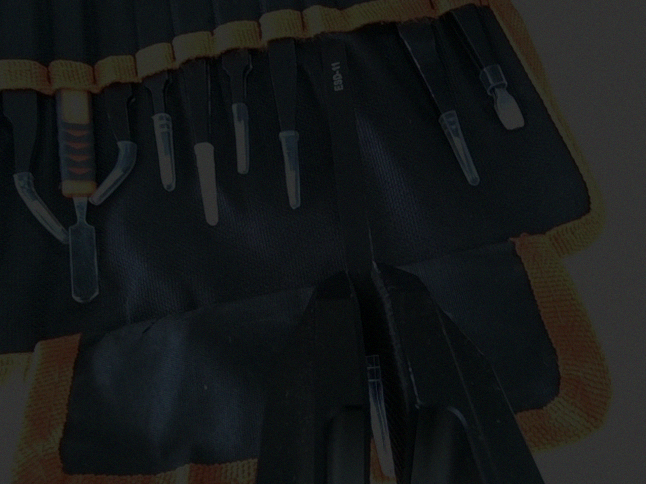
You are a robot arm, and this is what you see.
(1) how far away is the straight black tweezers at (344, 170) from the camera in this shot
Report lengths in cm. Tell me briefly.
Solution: 10.9 cm from the camera.
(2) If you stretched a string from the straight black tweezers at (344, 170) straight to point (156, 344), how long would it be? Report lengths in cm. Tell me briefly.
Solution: The distance is about 7.2 cm.
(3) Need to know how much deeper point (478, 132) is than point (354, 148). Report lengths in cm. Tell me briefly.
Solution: 2.0 cm farther.
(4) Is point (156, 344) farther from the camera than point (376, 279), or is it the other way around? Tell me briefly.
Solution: I think point (156, 344).
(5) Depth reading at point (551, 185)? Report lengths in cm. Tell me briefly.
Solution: Looks like 12.2 cm.
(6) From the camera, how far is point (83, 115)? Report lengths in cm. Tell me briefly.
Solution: About 13.3 cm.
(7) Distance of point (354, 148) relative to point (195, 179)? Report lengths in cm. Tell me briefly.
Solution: Somewhere around 5.4 cm.
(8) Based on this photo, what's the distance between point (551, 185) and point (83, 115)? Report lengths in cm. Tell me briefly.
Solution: That's roughly 15.2 cm.
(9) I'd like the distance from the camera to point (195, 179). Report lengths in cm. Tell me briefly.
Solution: 13.0 cm.
